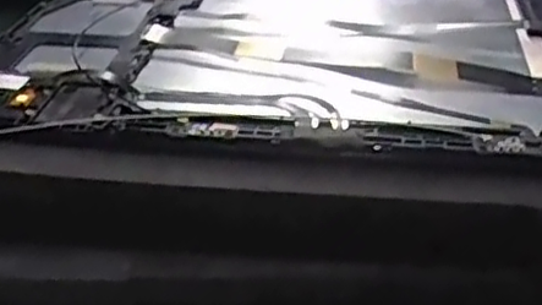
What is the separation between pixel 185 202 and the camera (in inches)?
9.07

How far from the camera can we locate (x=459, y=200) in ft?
0.70

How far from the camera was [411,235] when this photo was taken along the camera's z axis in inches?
8.68

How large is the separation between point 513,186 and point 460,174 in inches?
0.58

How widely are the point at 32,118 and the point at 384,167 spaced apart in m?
0.11

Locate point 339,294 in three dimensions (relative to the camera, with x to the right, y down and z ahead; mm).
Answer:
(20, 41, 230)

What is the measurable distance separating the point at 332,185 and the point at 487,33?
113 millimetres

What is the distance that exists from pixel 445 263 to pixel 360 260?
2.5 cm

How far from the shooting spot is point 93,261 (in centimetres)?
22.9

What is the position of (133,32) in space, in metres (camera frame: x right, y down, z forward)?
(-0.051, -0.045, 0.303)

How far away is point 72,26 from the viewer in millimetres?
310

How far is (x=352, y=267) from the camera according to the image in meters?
0.23

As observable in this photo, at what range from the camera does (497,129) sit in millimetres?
232

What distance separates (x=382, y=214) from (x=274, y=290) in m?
0.04

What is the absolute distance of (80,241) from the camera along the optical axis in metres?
0.23

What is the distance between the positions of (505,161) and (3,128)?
0.482ft

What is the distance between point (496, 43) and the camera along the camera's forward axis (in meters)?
0.29

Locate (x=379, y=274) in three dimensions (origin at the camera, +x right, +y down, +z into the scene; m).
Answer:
(0.031, 0.035, 0.227)
